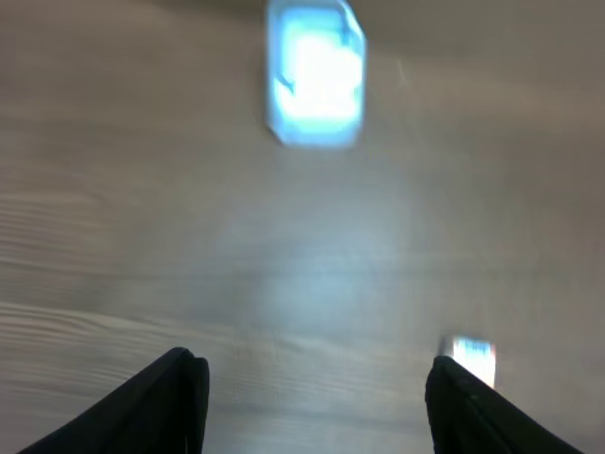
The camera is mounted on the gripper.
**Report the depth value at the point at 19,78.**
About 47.4 centimeters.

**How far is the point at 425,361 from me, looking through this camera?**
That's 45.0 centimeters.

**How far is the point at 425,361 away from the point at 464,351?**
~4.4 centimeters

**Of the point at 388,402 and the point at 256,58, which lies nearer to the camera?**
The point at 388,402 is closer.

